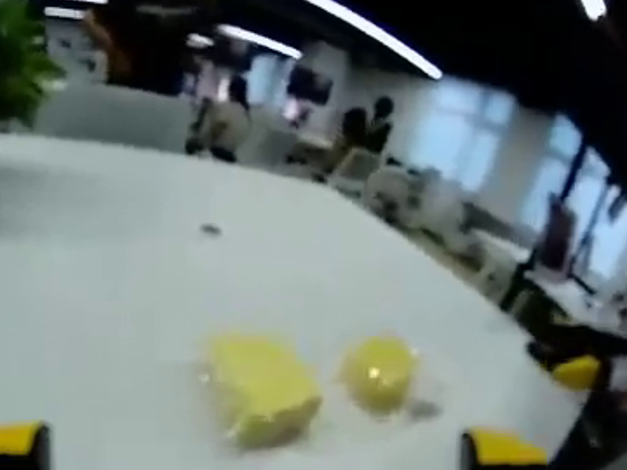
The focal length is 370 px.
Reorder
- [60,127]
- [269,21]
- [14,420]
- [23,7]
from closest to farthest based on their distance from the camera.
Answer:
[14,420]
[23,7]
[60,127]
[269,21]

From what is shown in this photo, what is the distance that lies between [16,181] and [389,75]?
19.943ft

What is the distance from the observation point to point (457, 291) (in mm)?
831

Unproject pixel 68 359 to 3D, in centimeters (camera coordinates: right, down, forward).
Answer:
(-20.2, 10.3, 24.2)

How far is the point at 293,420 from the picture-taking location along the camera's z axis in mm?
264

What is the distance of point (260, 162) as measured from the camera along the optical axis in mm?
2187

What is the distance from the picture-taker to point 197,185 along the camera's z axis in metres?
0.822

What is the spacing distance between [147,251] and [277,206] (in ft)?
1.531

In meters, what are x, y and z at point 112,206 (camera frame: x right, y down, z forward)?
(-0.336, -0.053, 0.548)

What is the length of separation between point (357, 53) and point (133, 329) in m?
6.690

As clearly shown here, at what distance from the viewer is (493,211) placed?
4301 millimetres

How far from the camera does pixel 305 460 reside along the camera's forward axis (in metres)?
0.254

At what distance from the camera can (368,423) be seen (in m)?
0.321

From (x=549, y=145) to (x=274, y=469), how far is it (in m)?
4.873

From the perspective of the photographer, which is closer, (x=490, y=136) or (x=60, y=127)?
(x=60, y=127)

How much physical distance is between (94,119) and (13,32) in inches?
28.21

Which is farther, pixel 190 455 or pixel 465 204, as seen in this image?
pixel 465 204

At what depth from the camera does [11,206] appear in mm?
412

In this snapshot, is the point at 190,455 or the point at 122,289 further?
the point at 122,289

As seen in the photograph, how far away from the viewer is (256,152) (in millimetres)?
2119

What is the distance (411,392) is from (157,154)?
918 mm

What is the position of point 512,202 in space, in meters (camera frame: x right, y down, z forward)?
(2.538, -0.438, 4.123)

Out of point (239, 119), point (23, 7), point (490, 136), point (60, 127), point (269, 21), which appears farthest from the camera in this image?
point (269, 21)
